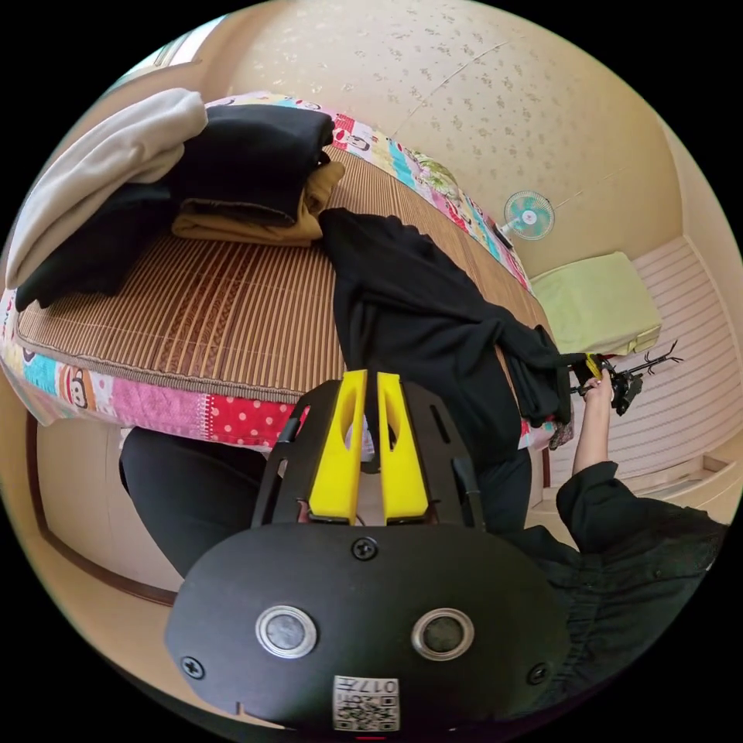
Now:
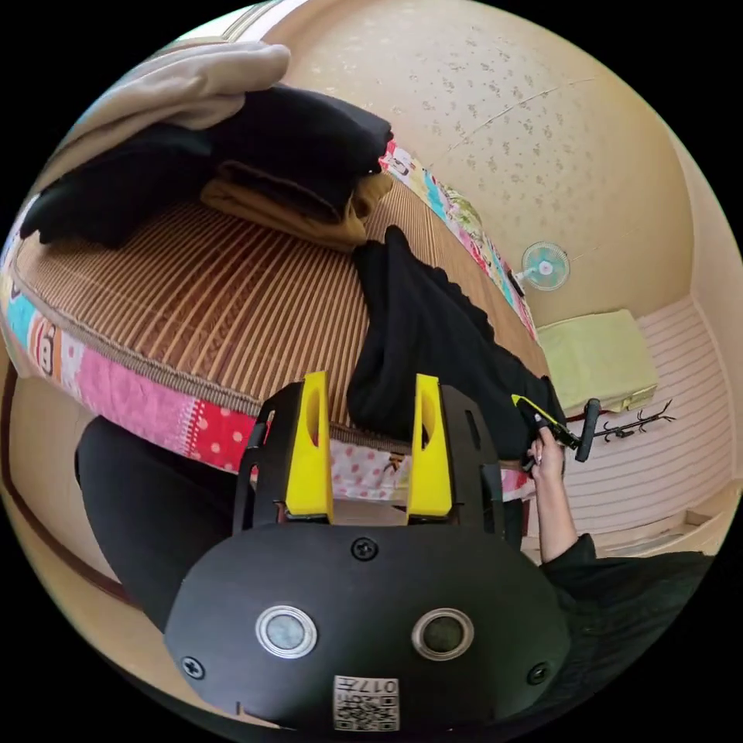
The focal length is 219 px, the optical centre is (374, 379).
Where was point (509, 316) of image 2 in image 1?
[496, 271]
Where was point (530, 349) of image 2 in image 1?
[523, 301]
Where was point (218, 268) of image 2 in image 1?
[203, 289]
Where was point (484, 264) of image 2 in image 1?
[463, 222]
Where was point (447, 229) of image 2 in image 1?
[417, 195]
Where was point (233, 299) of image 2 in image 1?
[219, 312]
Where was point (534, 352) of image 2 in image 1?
[527, 304]
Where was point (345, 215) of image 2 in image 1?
[298, 216]
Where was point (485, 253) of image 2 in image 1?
[464, 211]
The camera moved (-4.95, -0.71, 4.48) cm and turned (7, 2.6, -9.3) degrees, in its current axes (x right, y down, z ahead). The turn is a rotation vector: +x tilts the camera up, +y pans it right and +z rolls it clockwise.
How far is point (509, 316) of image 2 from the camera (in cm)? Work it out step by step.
In image 1: (496, 271)
Lens distortion: too large to triangulate
Depth ≈ 96.5 cm
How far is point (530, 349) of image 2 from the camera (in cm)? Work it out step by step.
In image 1: (523, 301)
Lens distortion: too large to triangulate
Depth ≈ 108.5 cm
